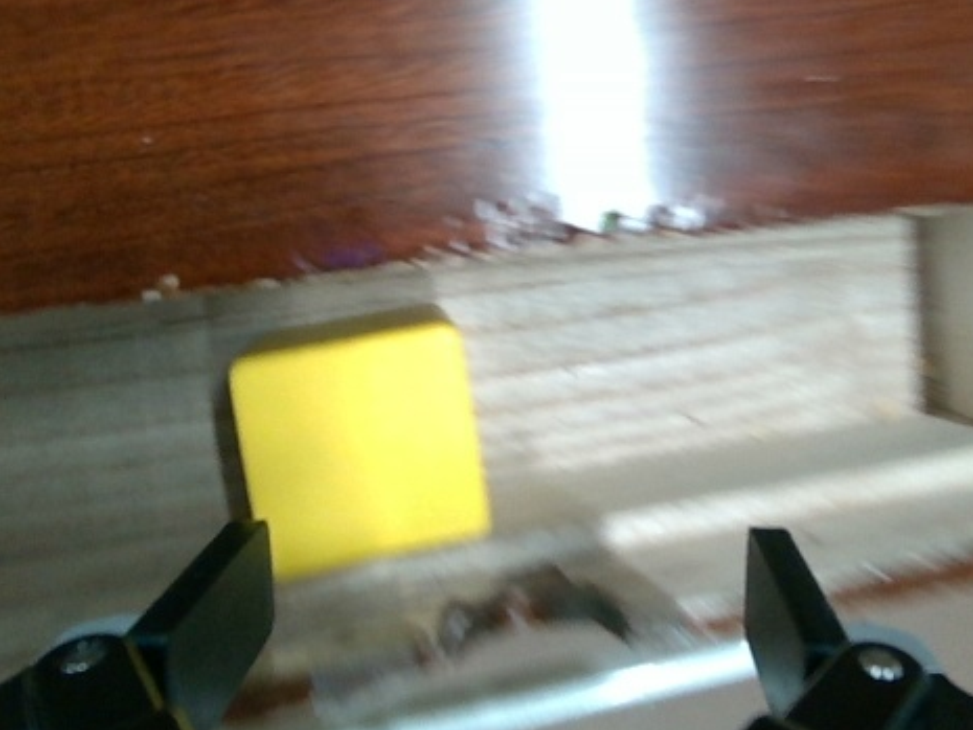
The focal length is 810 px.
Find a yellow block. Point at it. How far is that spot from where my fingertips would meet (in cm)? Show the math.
Where the fingertips would meet: pixel (516, 547), depth ~ 16.4 cm
Yellow block: pixel (352, 411), depth ~ 19.3 cm
Forward = object depth - fingertip depth = 19.3 - 16.4 = 2.9 cm
Right of the fingertips ~ -4.1 cm
Down from the fingertips ~ -2.2 cm
Total distance = sqrt(forward**2 + right**2 + down**2) = sqrt(2.9**2 + (-4.1)**2 + (-2.2)**2) = 5.5 cm
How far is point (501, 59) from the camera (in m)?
0.142
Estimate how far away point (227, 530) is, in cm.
14.2
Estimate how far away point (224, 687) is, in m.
0.130
